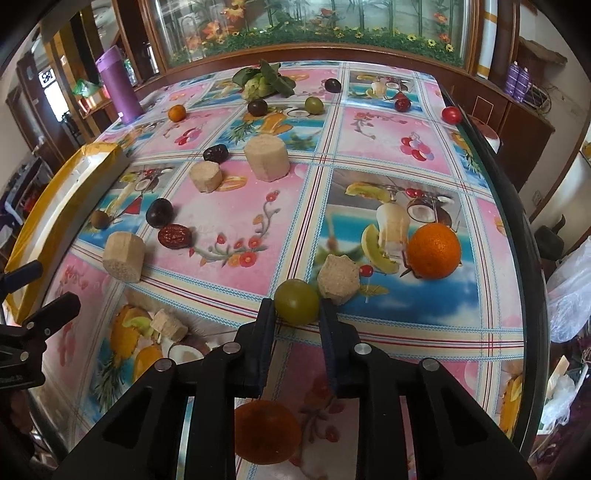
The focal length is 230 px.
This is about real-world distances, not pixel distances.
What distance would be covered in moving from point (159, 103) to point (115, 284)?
1.676ft

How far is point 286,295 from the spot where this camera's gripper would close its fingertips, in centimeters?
2.1

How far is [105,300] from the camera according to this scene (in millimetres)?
142

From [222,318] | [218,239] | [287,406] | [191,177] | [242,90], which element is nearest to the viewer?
[287,406]

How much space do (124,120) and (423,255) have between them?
0.65m

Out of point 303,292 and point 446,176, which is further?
point 446,176

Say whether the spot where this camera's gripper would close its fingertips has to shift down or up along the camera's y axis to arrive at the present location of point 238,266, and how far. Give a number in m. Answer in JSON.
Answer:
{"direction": "up", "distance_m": 0.023}

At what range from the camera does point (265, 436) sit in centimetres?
7.1

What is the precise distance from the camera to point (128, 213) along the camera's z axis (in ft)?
0.64

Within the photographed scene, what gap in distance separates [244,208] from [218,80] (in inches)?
16.48

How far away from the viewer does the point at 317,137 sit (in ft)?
0.74

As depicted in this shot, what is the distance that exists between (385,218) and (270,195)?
93 millimetres

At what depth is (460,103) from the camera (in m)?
0.78

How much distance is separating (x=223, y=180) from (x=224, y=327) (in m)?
0.14

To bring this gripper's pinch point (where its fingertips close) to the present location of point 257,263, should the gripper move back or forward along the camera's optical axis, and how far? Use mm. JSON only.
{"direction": "forward", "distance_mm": 20}

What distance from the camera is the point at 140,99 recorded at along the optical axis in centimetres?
101.0

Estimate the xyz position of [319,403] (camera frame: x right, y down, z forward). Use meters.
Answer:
(0.014, 0.083, 0.100)

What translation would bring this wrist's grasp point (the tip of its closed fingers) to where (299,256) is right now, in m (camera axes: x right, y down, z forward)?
(0.002, -0.030, 0.020)

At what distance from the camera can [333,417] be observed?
94 millimetres

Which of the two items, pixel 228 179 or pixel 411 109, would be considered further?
pixel 411 109

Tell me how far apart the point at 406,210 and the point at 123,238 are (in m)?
0.22

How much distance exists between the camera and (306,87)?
0.32 metres

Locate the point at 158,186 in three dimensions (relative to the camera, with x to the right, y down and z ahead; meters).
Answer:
(-0.147, -0.065, 0.210)

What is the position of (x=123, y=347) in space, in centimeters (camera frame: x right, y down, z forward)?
(-12.5, 7.4, 12.0)

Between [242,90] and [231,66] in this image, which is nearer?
[242,90]

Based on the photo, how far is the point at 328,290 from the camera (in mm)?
120

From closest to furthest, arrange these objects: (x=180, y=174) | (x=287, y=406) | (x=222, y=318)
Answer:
(x=287, y=406)
(x=222, y=318)
(x=180, y=174)
